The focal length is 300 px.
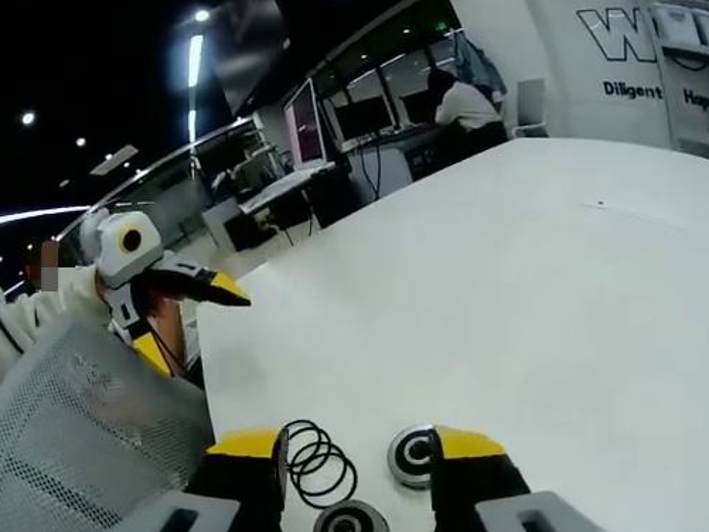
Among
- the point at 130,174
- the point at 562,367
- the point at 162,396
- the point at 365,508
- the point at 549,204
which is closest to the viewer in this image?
the point at 365,508

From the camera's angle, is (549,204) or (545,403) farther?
(549,204)

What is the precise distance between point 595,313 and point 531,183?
0.39 meters

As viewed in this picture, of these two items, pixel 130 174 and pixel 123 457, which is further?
pixel 130 174

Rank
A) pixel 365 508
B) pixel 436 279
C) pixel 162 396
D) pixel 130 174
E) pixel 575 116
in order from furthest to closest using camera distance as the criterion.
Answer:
pixel 130 174 → pixel 575 116 → pixel 436 279 → pixel 162 396 → pixel 365 508

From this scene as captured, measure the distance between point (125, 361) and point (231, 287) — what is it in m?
0.15

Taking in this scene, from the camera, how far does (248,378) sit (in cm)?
29.6

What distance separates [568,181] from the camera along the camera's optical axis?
17.91 inches

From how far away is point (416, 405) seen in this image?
0.20 meters

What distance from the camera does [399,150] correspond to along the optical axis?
2.02 meters

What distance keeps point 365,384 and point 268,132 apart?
539.0cm

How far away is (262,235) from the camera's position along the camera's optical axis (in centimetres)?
376.4

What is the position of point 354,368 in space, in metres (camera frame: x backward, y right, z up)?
(-0.258, 0.000, -0.092)

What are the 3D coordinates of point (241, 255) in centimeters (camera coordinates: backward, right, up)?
(-353.7, -139.5, 14.7)

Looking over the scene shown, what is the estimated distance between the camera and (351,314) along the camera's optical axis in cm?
33.7

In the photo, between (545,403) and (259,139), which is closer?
(545,403)

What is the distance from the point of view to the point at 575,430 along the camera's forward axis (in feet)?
0.42

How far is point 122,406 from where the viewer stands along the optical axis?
0.618 feet

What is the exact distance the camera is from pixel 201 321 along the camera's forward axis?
474mm

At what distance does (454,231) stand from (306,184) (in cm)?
44.7

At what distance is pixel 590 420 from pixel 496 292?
0.17 metres

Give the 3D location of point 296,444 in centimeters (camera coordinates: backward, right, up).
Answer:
(-20.1, -4.5, -13.9)

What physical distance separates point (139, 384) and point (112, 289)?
0.340 feet
